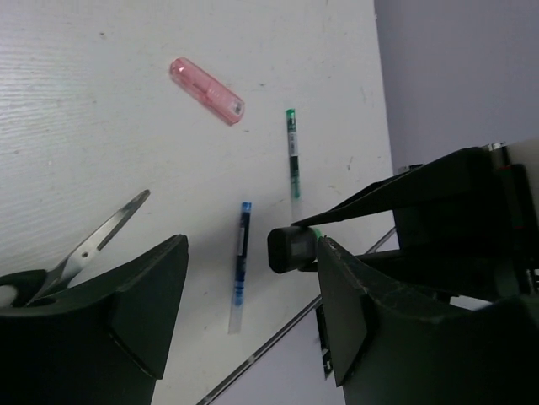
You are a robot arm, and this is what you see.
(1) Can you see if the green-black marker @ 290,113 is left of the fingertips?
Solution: no
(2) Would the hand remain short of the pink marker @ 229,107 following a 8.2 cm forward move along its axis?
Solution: yes
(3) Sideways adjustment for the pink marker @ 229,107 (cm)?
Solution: 3.0 cm to the left
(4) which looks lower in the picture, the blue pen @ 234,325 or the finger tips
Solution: the blue pen @ 234,325
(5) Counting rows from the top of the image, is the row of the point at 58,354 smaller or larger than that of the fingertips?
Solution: larger
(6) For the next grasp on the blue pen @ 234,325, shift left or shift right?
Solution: left
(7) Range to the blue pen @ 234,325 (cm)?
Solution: 35.9 cm
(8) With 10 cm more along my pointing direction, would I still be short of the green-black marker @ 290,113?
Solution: yes
